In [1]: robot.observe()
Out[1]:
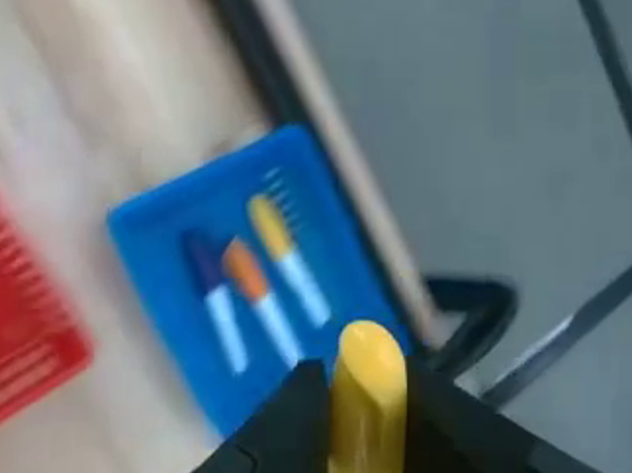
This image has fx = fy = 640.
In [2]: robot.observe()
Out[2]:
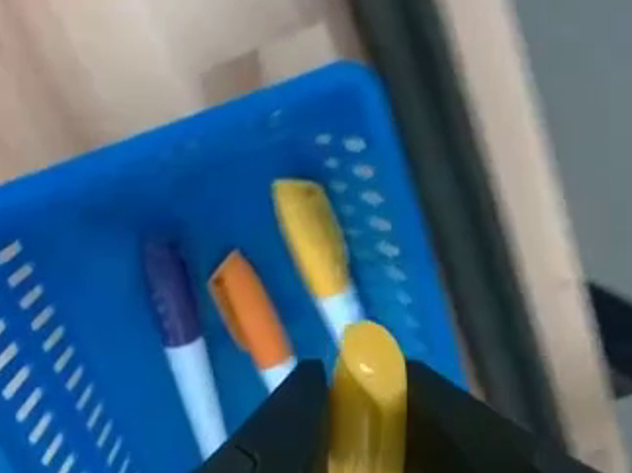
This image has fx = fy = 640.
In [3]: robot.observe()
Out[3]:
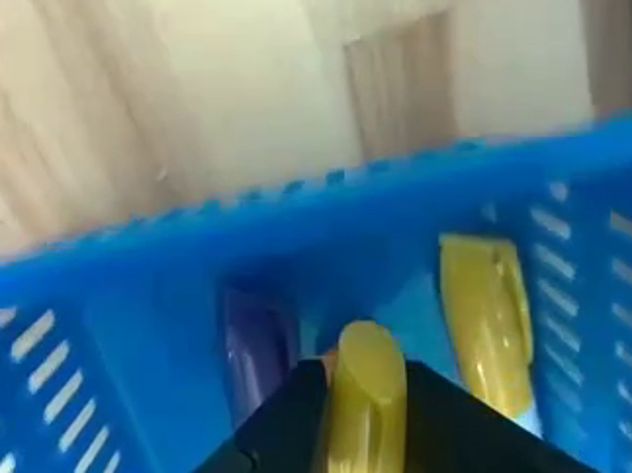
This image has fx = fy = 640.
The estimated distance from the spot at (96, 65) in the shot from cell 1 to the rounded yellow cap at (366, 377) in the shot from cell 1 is 30 cm.
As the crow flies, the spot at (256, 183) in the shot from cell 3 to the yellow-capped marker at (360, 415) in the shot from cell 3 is 4 cm.
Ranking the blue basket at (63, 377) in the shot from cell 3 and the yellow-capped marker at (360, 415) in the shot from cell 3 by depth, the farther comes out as the blue basket.
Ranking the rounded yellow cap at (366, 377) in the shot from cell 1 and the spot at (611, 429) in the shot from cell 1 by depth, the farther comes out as the spot at (611, 429) in the shot from cell 1.
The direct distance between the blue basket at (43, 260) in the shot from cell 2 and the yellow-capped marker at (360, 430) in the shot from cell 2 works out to 13 cm.
